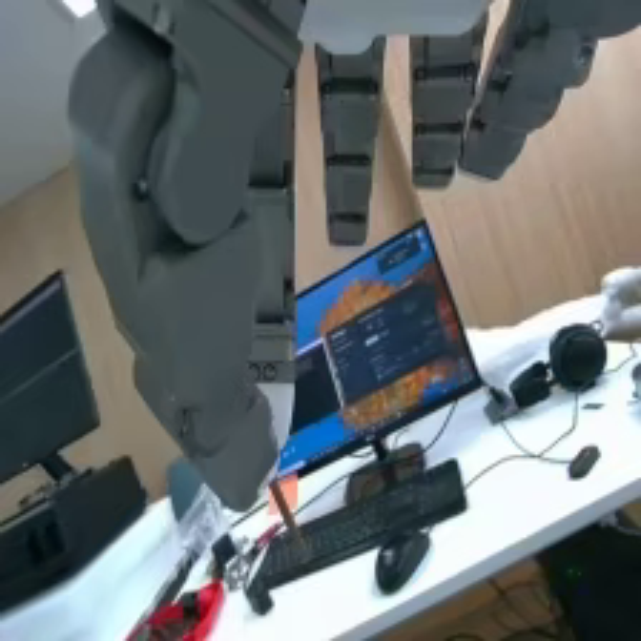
Farther one, point <593, 267> or point <442, 459>? -> point <593, 267>
Farther one, point <61, 442> or point <10, 221>? -> point <10, 221>
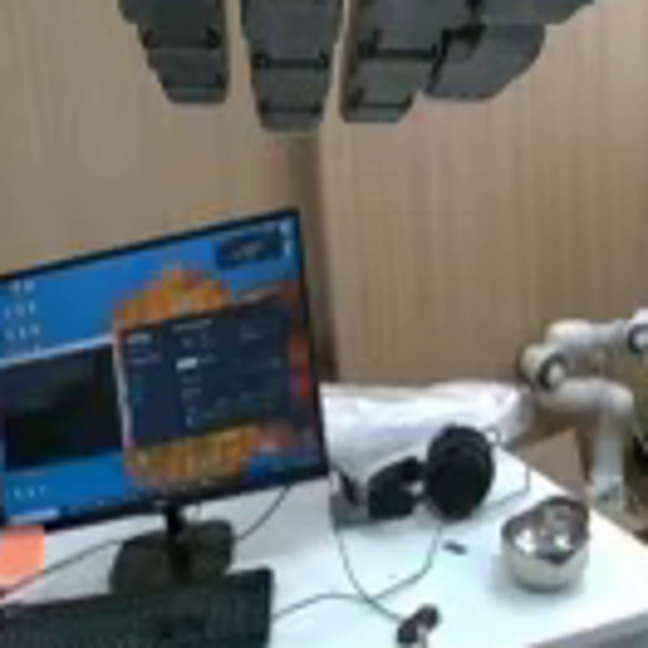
Farther one, point <100, 449> or point <81, 149>? -> point <81, 149>
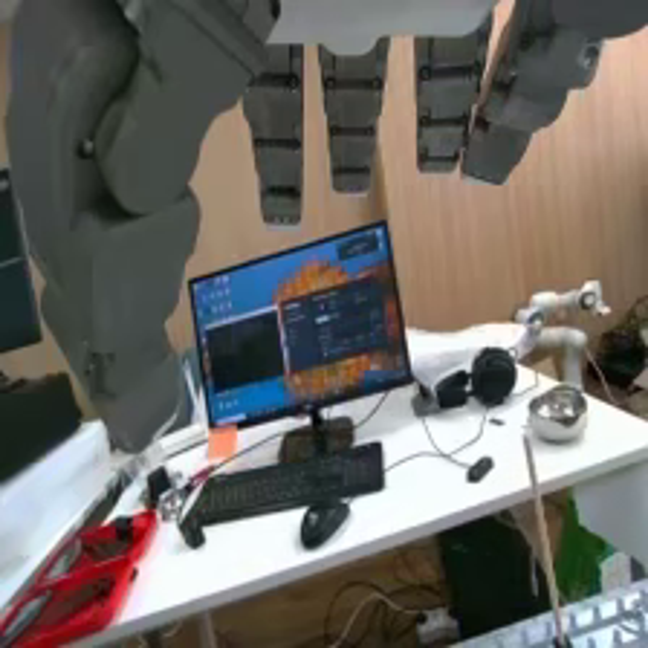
Farther one, point <50, 449> or point <70, 565>? -> point <50, 449>
